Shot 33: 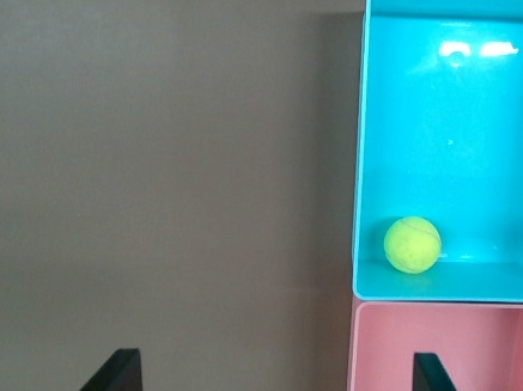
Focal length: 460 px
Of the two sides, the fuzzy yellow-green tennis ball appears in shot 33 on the right.
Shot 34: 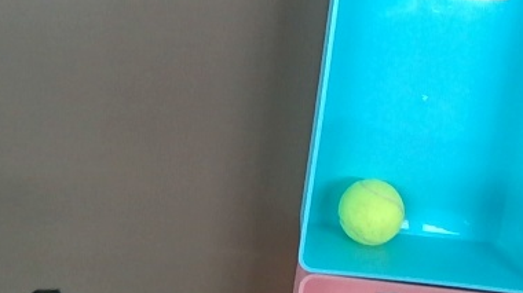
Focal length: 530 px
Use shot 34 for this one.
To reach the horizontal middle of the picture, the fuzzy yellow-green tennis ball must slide left.
